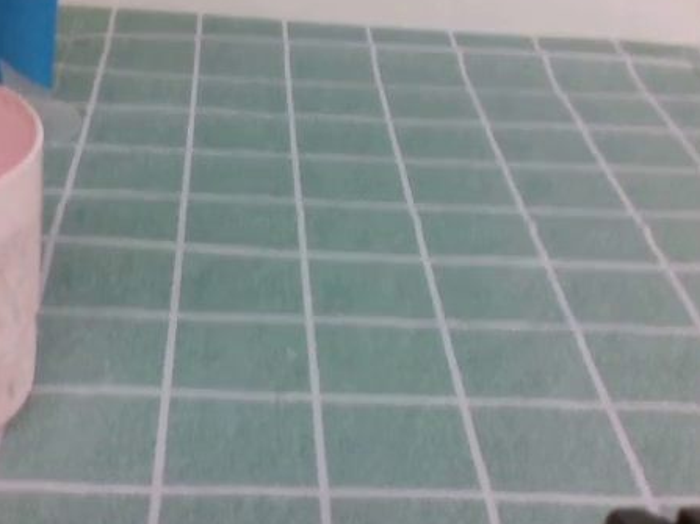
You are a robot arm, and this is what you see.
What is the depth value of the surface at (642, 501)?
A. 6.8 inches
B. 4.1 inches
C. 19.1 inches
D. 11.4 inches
D. 11.4 inches
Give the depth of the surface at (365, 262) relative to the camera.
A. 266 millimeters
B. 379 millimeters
B. 379 millimeters
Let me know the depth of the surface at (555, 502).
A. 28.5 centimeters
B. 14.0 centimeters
A. 28.5 centimeters
